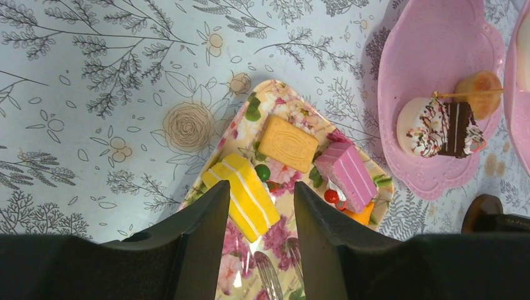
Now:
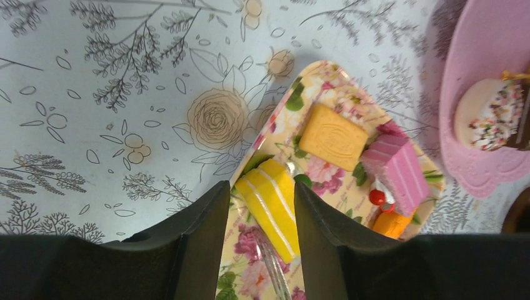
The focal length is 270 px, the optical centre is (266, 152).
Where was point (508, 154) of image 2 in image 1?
[452, 163]
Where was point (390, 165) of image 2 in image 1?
[337, 166]
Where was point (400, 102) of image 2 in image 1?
[347, 116]
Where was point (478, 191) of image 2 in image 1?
[427, 194]
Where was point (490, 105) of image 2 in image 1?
[420, 117]
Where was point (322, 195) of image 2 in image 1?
[284, 194]
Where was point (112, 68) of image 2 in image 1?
[102, 84]
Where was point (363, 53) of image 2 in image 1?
[309, 76]
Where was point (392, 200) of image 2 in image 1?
[344, 198]
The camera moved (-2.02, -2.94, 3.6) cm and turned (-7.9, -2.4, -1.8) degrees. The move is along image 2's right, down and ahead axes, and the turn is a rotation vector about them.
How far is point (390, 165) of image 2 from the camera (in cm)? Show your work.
Same point in image 1: (337, 166)
Lens distortion: small
Without the rotation = (337, 166) rotated by (7.9, 2.4, 1.8) degrees = (349, 131)
Disparity in x = 349 − 390 = -41 px
Pixels from centre = 349 − 266 = 83 px
Depth = (focal length × move right − pixels from centre × move ahead) / disparity = (270 × (-2.02) − 83 × 3.6) / (-41) = (-545.4 − 298.8) / (-41) = -844.2 / (-41) = 20.6 cm
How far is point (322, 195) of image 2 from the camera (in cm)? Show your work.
Same point in image 1: (284, 194)
Lens distortion: small
Without the rotation = (284, 194) rotated by (7.9, 2.4, 1.8) degrees = (294, 157)
Disparity in y = 157 − 195 = -38 px
Pixels from centre = 157 − 152 = 5 px
Depth = (focal length × move down − pixels from centre × move ahead) / disparity = (270 × (-2.94) − 5 × 3.6) / (-38) = (-793.8 − 18) / (-38) = -811.8 / (-38) = 21.4 cm
